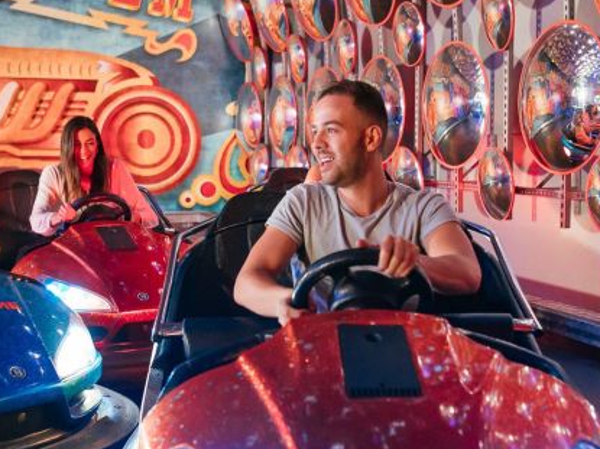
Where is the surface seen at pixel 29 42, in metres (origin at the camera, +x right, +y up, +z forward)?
(-2.39, 1.61, 7.01)

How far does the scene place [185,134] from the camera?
7.38 metres

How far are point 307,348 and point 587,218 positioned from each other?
261 centimetres

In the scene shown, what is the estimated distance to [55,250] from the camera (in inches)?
106

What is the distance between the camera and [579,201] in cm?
331

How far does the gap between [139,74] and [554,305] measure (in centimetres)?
502

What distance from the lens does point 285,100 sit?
20.4 ft

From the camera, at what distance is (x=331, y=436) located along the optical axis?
79 centimetres

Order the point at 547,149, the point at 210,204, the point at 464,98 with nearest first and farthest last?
the point at 547,149 < the point at 464,98 < the point at 210,204

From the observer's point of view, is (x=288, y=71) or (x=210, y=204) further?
(x=210, y=204)

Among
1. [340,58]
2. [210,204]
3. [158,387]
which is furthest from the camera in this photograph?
[210,204]

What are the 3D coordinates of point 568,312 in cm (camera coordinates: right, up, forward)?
(108, -35, 314)

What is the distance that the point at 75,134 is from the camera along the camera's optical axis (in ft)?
10.3

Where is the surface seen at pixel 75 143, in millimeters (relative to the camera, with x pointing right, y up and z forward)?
(-887, 320, 3132)

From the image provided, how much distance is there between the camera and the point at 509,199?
3.51 m

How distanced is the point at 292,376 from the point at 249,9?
6262mm

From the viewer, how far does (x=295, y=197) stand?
1.59 metres

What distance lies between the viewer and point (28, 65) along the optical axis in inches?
276

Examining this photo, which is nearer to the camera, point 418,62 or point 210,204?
point 418,62

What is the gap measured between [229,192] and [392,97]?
329cm

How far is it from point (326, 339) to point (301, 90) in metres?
5.35

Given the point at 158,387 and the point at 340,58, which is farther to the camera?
the point at 340,58

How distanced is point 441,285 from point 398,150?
3.20 metres
